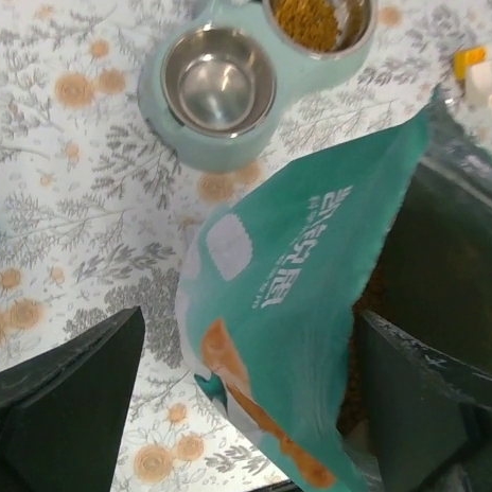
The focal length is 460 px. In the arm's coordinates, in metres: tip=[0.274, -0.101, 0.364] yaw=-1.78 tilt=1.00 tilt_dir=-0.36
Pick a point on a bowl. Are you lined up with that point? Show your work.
Bowl: pixel (218, 78)
Where the gripper would land if it went straight down: (179, 311)
Gap right in the picture ~ 0.037 m
Gap up in the picture ~ 0.255 m
Picture right, in the arm's axes = (cos(yaw), sin(yaw)) = (cos(-1.78), sin(-1.78)) = (-0.208, -0.978)
Picture up, in the arm's axes = (-sin(yaw), cos(yaw)) = (0.978, -0.208)
Move = gap right * picture right + gap up * picture up = 0.037 * (-0.208, -0.978) + 0.255 * (0.978, -0.208) = (0.242, -0.089) m
Target = tip + move = (0.274, -0.101) + (0.242, -0.089) = (0.516, -0.190) m
Distance to move = sqrt(0.242**2 + (-0.089)**2) = 0.258 m
Lined up (within 0.02 m)? 0.258 >= 0.02, so no
